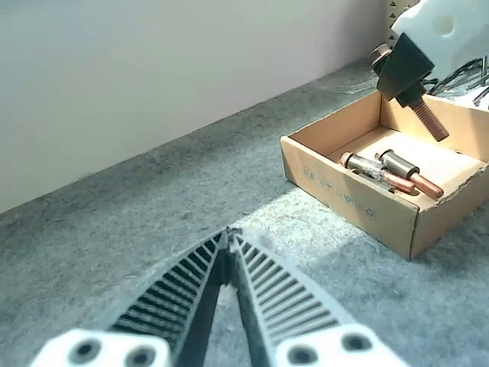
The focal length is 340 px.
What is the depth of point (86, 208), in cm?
40.1
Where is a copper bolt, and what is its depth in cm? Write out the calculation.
Pixel: (438, 131)
Opposite edges: (415, 102), (443, 138)
Apparent size = √((443 - 415)² + (138 - 102)²) = 46 px
True size ≈ 3.0 cm
Depth = focal length · true size / apparent size = 340 · 3.0 / 46 = 22.2 cm
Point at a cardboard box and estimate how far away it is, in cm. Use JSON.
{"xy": [406, 222], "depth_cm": 24.2}
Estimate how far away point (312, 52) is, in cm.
56.0
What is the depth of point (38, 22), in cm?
36.8
